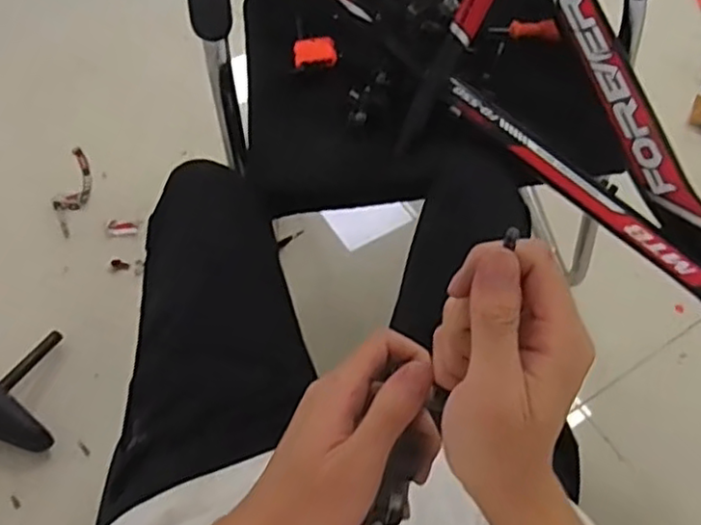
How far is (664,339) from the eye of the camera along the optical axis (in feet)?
3.92

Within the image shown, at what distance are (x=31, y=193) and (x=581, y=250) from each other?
109.9cm

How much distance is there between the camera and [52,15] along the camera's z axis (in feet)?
6.49

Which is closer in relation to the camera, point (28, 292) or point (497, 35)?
point (497, 35)

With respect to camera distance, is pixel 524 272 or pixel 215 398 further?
pixel 215 398

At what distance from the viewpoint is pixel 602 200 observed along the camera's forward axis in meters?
0.78

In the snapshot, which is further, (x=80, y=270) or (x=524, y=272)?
(x=80, y=270)

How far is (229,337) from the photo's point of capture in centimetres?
58.5

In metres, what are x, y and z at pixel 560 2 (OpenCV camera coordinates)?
(0.244, -0.302, 0.744)

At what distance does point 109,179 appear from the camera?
56.10 inches

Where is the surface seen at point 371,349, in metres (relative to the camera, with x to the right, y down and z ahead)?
(0.012, 0.046, 0.357)

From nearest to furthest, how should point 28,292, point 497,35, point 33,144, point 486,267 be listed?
point 486,267 < point 497,35 < point 28,292 < point 33,144

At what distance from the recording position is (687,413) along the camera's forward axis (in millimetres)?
1085

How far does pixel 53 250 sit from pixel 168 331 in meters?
0.87

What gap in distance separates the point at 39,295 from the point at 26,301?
23mm

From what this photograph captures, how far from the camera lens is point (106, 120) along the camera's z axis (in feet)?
4.94

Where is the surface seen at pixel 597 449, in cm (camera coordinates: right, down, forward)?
(40.4, 30.4, 107.5)

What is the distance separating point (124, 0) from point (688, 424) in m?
1.82

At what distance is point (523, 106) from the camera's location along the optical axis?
1005 millimetres

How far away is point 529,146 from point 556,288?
54.1 centimetres

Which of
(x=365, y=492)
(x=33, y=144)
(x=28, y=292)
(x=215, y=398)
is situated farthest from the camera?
(x=33, y=144)

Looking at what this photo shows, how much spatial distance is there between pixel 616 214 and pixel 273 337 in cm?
43.7

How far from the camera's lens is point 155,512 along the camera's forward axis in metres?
0.47
